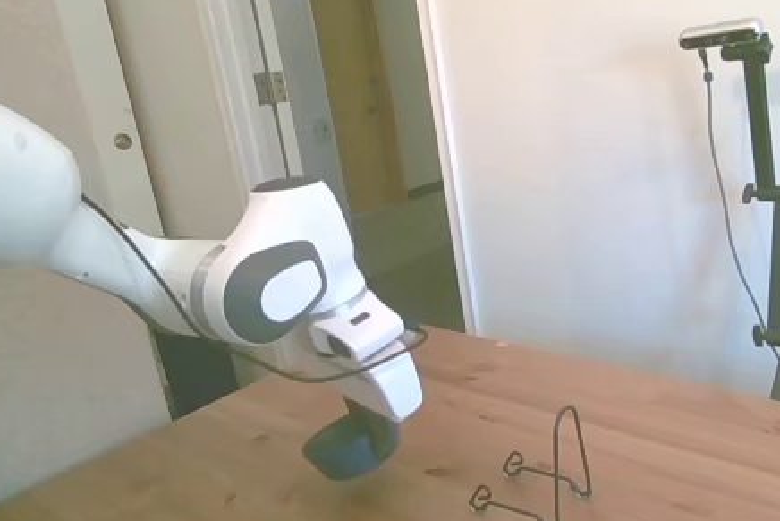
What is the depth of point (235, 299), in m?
0.609
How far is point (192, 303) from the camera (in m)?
0.633
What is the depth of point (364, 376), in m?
0.735
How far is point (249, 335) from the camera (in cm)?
62.4
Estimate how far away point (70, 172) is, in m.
0.494
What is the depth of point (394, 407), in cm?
70.6
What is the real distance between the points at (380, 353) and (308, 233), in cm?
13.9
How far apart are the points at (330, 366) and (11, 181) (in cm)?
40.1
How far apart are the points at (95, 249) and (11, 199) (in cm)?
16.8
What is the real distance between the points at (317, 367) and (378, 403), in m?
0.121
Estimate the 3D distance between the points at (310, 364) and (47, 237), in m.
0.386
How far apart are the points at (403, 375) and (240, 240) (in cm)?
20.7
